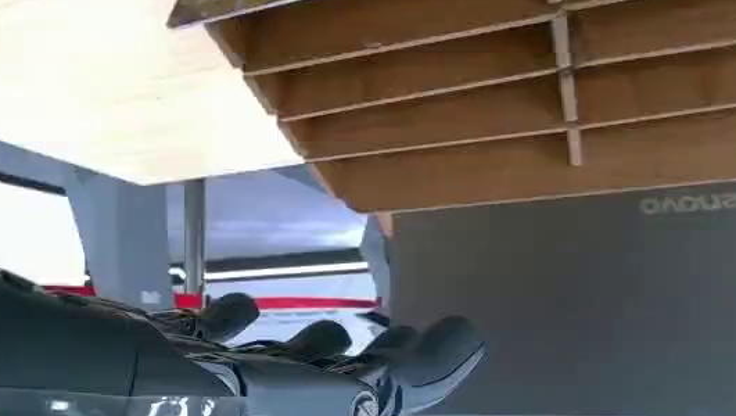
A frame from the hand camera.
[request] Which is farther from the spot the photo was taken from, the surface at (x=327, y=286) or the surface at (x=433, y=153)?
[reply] surface at (x=327, y=286)
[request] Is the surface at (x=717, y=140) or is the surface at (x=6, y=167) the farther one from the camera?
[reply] surface at (x=6, y=167)
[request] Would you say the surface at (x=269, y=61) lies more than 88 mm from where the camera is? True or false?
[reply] True.
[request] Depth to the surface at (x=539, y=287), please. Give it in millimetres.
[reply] 326
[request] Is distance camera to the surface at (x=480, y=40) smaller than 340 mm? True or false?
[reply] True.
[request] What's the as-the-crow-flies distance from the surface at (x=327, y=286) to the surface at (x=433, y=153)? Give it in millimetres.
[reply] 6214
